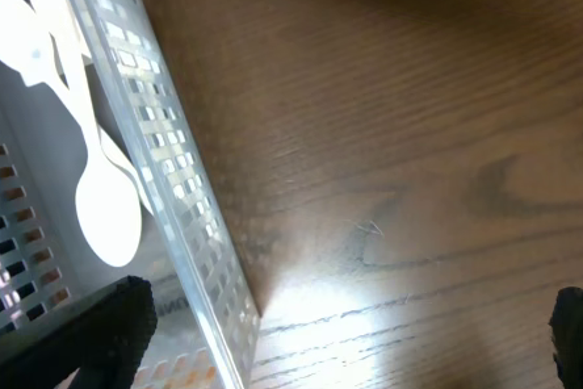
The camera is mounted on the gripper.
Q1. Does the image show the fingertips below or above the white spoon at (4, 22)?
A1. Below.

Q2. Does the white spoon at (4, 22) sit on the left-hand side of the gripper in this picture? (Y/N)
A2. Y

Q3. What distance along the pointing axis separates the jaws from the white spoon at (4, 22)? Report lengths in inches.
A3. Roughly 6.9 in.

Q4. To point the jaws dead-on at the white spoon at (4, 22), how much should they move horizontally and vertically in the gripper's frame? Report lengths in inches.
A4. 7.7 in to the left; 1.7 in up.

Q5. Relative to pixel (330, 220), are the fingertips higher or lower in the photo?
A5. Lower.

